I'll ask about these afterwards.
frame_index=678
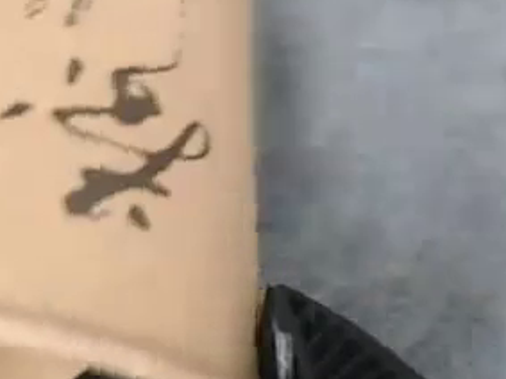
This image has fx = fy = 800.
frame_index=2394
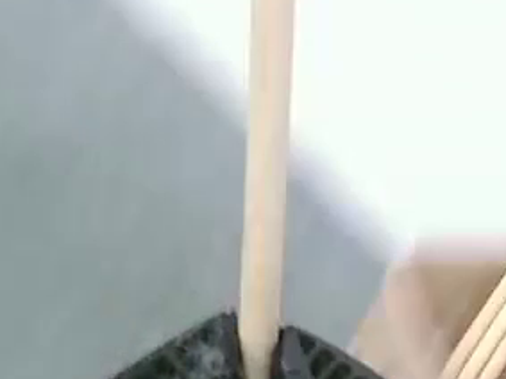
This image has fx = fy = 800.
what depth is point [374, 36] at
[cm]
51.3 centimeters

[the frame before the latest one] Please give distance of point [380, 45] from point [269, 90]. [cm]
3.1 centimeters

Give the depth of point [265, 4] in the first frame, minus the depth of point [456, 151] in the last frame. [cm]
-29.7 centimeters

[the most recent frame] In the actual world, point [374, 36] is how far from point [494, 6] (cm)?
8.4 centimeters

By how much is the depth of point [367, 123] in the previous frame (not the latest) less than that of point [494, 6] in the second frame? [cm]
25.1 centimeters

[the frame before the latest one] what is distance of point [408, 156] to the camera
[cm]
21.0 centimeters

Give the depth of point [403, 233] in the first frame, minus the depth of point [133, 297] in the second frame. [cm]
-19.2 centimeters

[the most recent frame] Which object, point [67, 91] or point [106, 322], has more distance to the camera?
Point [67, 91]

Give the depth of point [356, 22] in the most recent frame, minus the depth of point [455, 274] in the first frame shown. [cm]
29.8 centimeters

